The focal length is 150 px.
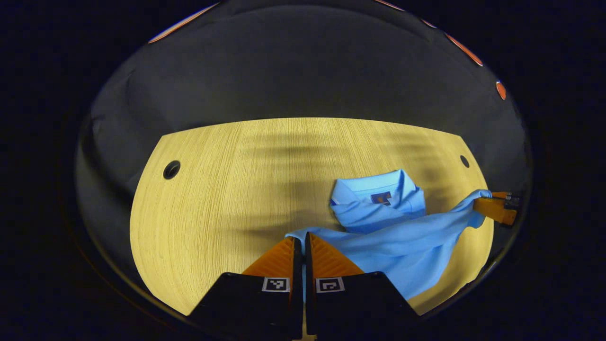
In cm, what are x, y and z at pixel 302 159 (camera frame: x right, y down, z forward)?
(-0.5, -3.2, 28.2)

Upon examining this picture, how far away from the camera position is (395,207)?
22.0 cm

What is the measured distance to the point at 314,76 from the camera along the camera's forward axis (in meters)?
0.229

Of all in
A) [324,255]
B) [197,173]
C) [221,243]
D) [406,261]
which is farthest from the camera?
[197,173]

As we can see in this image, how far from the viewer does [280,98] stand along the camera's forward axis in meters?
0.280

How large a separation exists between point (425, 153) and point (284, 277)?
421 millimetres

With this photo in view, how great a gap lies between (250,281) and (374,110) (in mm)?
396

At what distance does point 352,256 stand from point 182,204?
319 mm

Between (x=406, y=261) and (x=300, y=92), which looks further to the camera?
(x=300, y=92)

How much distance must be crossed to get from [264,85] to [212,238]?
335 millimetres

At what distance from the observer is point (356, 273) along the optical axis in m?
0.075

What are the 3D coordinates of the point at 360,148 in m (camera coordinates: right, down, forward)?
(0.117, -0.062, 0.298)

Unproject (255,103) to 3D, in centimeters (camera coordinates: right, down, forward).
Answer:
(-10.8, -17.6, 28.5)

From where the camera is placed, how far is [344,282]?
0.061m

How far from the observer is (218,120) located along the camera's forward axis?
31.6 centimetres

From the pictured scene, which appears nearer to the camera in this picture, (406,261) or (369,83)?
(406,261)

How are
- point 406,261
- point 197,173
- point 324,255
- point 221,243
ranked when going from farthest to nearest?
1. point 197,173
2. point 221,243
3. point 406,261
4. point 324,255

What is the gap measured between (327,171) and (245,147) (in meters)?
0.178

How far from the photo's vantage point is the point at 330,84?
0.801 feet

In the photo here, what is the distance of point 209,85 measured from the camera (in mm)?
213

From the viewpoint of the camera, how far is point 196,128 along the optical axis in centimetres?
32.6

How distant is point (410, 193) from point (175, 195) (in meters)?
0.479

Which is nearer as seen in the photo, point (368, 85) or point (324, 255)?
point (324, 255)
